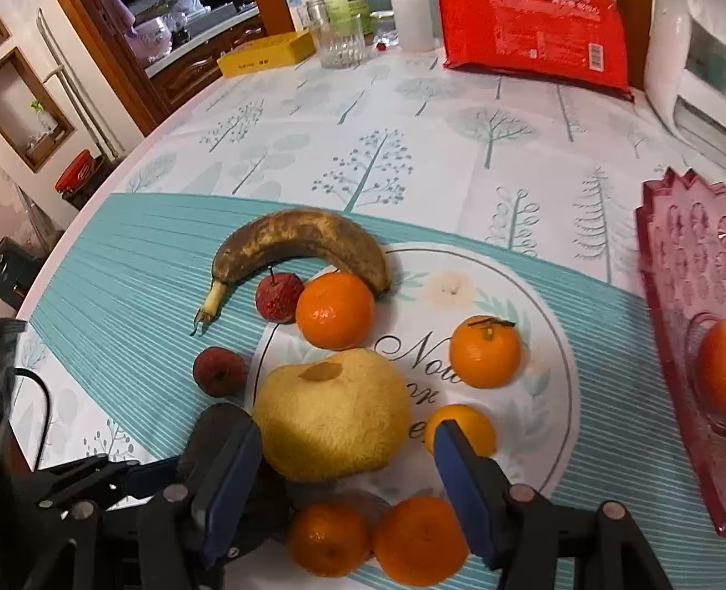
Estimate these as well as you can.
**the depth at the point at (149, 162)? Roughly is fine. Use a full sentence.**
The point at (149, 162) has a depth from the camera of 0.42 m.

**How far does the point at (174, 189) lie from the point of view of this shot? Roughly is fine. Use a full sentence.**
The depth at the point at (174, 189) is 0.35 m.

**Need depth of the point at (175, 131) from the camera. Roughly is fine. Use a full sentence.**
The range from the camera to the point at (175, 131) is 0.45 m.

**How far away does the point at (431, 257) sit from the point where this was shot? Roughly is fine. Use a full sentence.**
In camera coordinates, the point at (431, 257) has a depth of 0.23 m.

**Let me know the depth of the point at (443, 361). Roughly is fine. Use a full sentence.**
In camera coordinates, the point at (443, 361) has a depth of 0.19 m.

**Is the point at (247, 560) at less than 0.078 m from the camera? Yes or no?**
no

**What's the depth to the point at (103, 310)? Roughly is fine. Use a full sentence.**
As far as I can tell, the point at (103, 310) is 0.27 m from the camera.

